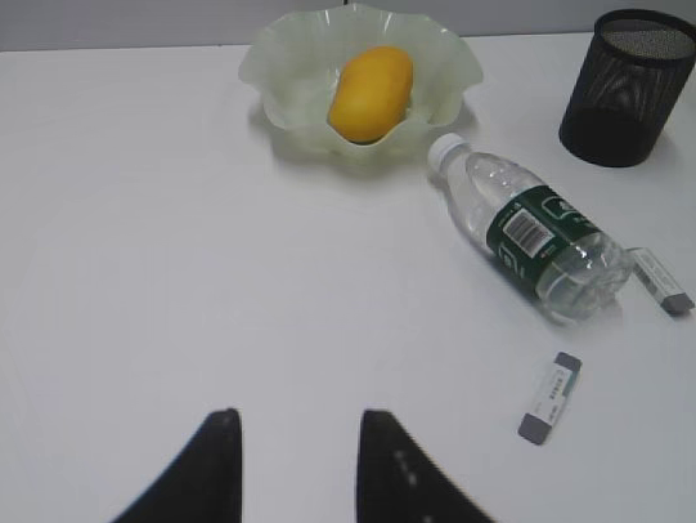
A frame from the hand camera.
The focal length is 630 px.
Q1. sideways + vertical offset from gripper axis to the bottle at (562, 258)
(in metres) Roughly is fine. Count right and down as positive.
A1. +0.17, +0.05

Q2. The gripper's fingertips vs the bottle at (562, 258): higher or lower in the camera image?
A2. lower

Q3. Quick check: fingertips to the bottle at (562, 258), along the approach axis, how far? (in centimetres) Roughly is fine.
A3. 29

